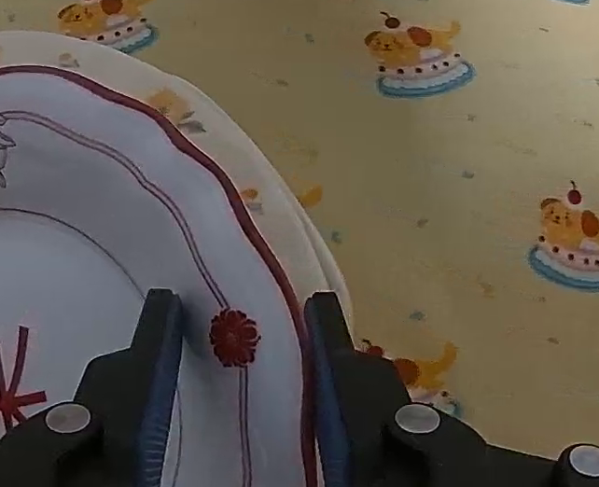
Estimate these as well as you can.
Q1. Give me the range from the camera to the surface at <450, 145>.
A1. 0.190 meters

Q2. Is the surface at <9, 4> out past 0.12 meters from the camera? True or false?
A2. True

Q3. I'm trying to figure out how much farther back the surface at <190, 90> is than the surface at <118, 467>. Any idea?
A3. 0.060 meters

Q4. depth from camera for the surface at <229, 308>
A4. 0.124 meters

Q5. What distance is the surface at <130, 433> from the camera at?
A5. 0.082 meters

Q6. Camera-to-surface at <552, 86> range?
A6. 0.197 meters

